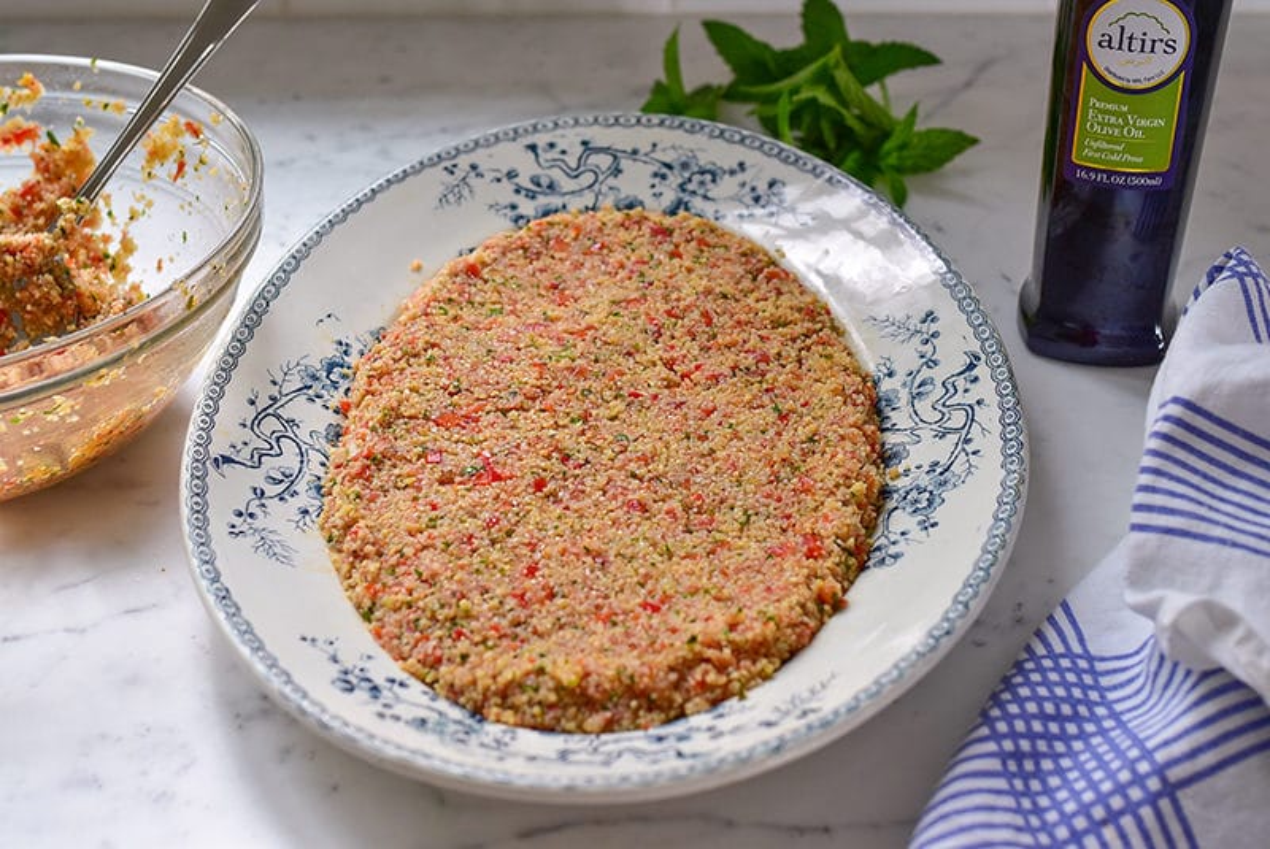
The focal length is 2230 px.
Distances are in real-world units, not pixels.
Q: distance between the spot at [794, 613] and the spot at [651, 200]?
It's about 27.0 centimetres.

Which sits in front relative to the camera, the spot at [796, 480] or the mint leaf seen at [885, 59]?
The spot at [796, 480], by the look of it.

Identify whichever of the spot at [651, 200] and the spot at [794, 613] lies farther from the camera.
I think the spot at [651, 200].

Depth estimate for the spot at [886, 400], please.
I'd say 89.7 centimetres.

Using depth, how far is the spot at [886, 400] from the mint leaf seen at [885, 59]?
Approximately 22.2 centimetres.

